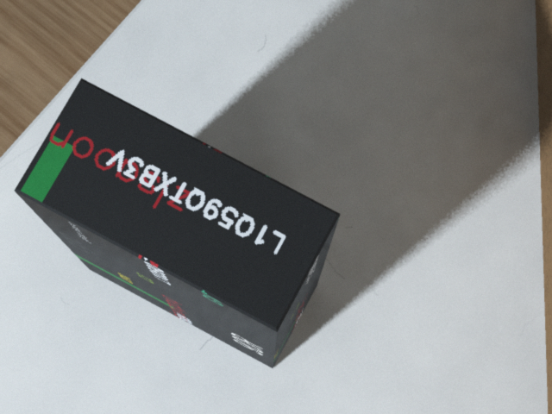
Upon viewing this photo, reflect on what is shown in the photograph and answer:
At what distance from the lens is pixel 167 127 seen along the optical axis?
341 mm

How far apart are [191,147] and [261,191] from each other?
24 millimetres

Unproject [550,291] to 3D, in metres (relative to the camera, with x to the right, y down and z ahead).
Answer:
(0.111, 0.034, 0.473)

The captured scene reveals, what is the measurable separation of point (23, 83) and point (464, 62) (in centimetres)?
95.8

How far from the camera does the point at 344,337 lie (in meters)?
0.48

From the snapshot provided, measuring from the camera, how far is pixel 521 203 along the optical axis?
49.2cm

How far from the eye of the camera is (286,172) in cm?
49.4

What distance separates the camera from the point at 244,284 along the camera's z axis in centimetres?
33.2

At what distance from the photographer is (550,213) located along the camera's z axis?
476mm

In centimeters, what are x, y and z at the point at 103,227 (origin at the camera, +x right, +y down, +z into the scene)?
(-4.9, 0.6, 33.5)

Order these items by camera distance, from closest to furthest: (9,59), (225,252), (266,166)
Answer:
(225,252), (266,166), (9,59)

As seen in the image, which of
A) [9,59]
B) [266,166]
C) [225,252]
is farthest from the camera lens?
[9,59]

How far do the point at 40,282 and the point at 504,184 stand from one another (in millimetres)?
197

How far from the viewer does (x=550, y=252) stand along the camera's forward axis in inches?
18.69

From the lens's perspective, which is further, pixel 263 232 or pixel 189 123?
pixel 189 123

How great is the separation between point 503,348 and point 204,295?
0.18 metres

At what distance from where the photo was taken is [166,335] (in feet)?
1.57

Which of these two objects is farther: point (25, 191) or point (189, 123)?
point (189, 123)

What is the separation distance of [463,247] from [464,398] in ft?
0.20

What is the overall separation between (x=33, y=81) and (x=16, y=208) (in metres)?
0.92

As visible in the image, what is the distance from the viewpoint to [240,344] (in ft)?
1.46

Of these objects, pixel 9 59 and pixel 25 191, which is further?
pixel 9 59

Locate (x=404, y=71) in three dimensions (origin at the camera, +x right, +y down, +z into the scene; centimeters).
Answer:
(5.5, -5.8, 50.3)
